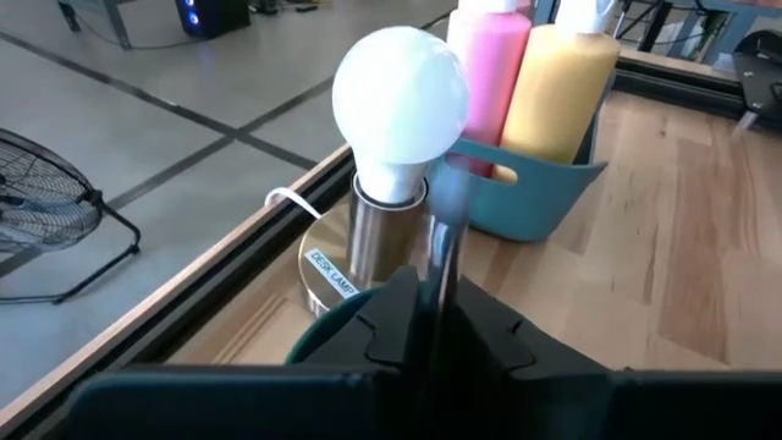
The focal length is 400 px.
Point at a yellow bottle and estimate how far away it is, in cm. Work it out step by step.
Pixel: (571, 56)
Edge pixels: (522, 62), (604, 87)
Apparent size = √((604 - 522)² + (87 - 62)²) = 86 px
Physical size ≈ 4.8 cm
Depth = focal length × physical size / apparent size = 400 × 4.8 / 86 = 22.3 cm
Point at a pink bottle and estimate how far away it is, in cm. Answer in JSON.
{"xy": [490, 28], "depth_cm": 22.5}
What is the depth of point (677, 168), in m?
0.380
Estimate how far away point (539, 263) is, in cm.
27.7
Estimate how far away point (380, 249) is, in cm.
20.8
